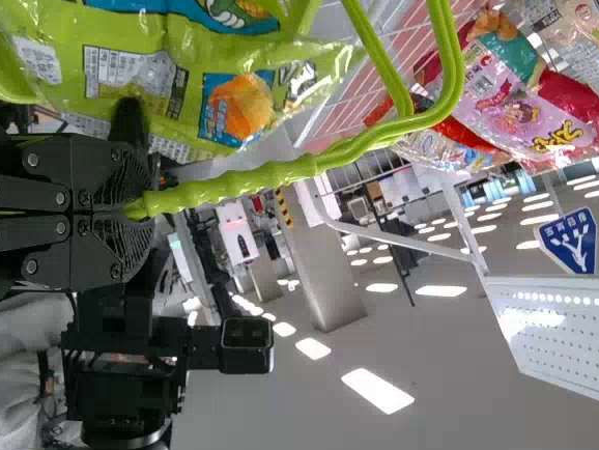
The depth of the spot at (114, 335) is 276 millimetres.
Looking through the camera, the basket handle seen at (274, 177) is about 184 millimetres away.
In camera coordinates, the spot at (58, 6) has a depth of 166 millimetres.
